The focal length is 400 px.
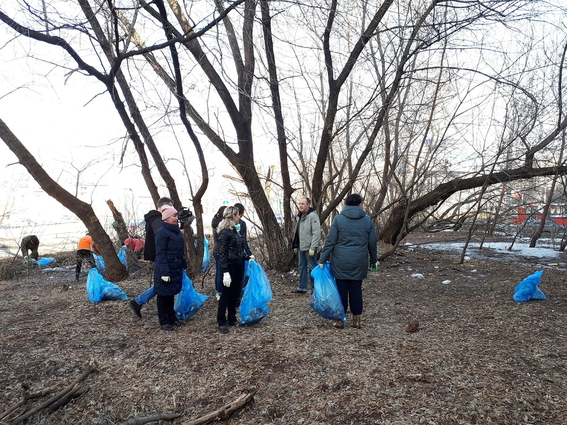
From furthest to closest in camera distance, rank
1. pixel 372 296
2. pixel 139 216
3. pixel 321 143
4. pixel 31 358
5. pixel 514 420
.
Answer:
pixel 139 216 > pixel 321 143 > pixel 372 296 > pixel 31 358 > pixel 514 420

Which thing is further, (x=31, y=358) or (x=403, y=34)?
(x=403, y=34)

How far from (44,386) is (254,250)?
680 cm

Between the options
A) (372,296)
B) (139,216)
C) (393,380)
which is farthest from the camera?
(139,216)

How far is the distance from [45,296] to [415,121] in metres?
6.86

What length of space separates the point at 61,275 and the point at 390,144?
778cm

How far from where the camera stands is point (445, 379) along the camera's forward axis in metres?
3.03

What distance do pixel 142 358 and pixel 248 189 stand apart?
4.62 metres

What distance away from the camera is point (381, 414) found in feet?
8.55

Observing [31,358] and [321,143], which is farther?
[321,143]

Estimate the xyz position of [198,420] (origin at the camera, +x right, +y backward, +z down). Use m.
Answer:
(-0.55, -2.55, 1.35)

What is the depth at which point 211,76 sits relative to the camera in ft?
24.6

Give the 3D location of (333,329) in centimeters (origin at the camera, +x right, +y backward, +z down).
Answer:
(55, -428, 127)

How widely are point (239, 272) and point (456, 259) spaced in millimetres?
6893

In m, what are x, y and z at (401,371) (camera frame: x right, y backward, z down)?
(0.96, -3.21, 1.29)

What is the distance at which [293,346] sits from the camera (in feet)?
12.4

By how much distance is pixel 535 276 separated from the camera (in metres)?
5.20

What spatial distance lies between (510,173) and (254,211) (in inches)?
209

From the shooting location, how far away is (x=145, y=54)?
22.7 ft

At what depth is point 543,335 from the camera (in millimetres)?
3910

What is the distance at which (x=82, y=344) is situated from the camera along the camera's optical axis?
4.04m

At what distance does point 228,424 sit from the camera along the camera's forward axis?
2.57m
